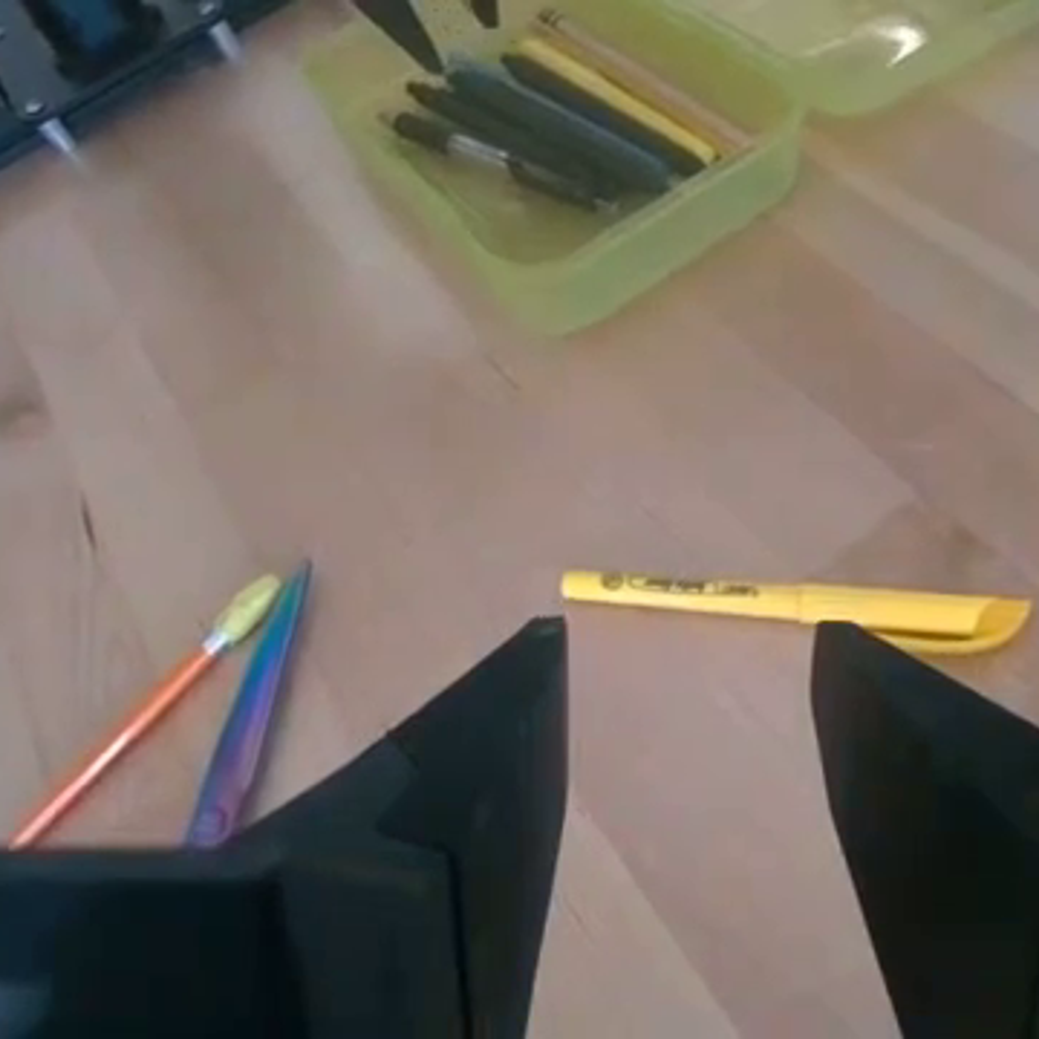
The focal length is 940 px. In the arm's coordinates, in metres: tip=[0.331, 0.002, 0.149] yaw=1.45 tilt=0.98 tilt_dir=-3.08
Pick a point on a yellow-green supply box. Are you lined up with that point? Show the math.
Yellow-green supply box: at (772, 59)
Spot straight below the gripper: (806, 930)
Offset right in the picture ~ 0.027 m (measured parallel to the ground, though from here the point appears left of the landing spot)
Offset up in the picture ~ 0.338 m
Picture right, in the arm's axes = (cos(yaw), sin(yaw)) = (cos(1.45), sin(1.45)) = (0.121, 0.993)
Picture up, in the arm's axes = (-sin(yaw), cos(yaw)) = (-0.993, 0.121)
Move = offset right * picture right + offset up * picture up = 0.027 * (0.121, 0.993) + 0.338 * (-0.993, 0.121) = (-0.332, 0.068) m
Target = tip + move = (0.331, 0.002) + (-0.332, 0.068) = (-0.001, 0.070) m
Distance to move = sqrt((-0.332)**2 + 0.068**2) = 0.339 m
Lined up (within 0.02 m)? 0.339 >= 0.02, so no
